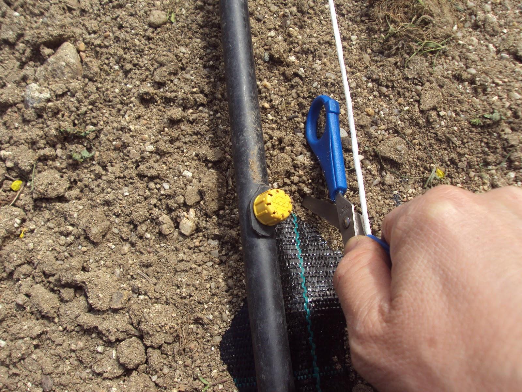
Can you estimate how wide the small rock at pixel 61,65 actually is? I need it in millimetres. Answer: approximately 22 mm
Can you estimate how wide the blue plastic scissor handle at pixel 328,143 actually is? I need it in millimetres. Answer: approximately 20 mm
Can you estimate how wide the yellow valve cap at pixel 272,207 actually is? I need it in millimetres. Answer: approximately 22 mm
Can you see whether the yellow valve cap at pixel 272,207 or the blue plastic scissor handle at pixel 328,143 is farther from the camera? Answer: the blue plastic scissor handle
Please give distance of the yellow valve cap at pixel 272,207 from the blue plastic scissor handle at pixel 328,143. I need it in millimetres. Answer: approximately 69 mm
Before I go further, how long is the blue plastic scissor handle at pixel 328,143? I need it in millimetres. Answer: approximately 70 mm
